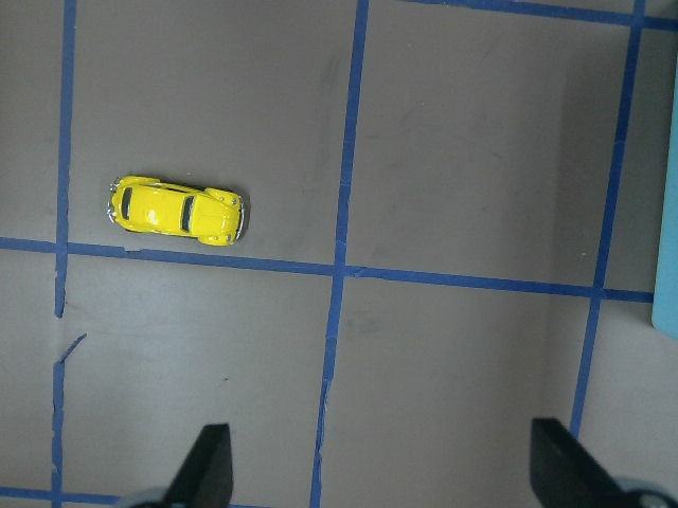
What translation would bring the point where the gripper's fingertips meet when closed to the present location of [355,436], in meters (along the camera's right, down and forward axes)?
(0.002, 0.116, 0.308)

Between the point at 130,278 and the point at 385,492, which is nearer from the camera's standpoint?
the point at 130,278

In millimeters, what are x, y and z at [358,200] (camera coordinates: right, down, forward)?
(15, -48, 439)

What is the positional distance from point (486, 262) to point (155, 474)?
0.371 m

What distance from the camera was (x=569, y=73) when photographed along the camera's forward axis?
42.9cm

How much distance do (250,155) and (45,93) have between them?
0.182 metres

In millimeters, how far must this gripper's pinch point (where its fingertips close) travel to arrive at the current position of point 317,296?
292

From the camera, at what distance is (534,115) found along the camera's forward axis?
17.04 inches

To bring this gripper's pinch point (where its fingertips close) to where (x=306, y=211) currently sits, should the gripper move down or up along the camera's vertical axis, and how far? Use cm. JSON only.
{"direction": "up", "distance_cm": 9.6}

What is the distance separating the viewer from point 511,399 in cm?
46.7

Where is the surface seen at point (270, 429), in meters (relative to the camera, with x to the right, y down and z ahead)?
(-0.067, 0.165, 0.465)

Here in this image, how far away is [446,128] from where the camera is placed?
1.419 feet

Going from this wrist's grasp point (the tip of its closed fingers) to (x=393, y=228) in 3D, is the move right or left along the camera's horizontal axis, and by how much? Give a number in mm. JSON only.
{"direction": "right", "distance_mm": 35}

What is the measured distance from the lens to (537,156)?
0.438m

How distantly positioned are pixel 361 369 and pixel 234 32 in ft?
1.047

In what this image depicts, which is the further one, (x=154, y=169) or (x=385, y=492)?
(x=385, y=492)

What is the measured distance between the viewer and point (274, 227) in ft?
1.448

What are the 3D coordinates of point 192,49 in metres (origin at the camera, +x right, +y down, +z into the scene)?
(-0.127, -0.175, 0.419)

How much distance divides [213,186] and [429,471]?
33.7 centimetres

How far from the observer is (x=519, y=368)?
0.463 metres

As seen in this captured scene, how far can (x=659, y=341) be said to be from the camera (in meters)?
0.463

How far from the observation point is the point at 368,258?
446 mm

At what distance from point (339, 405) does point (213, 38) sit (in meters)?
0.346

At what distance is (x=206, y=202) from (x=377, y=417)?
0.829 feet

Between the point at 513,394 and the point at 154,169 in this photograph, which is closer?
the point at 154,169
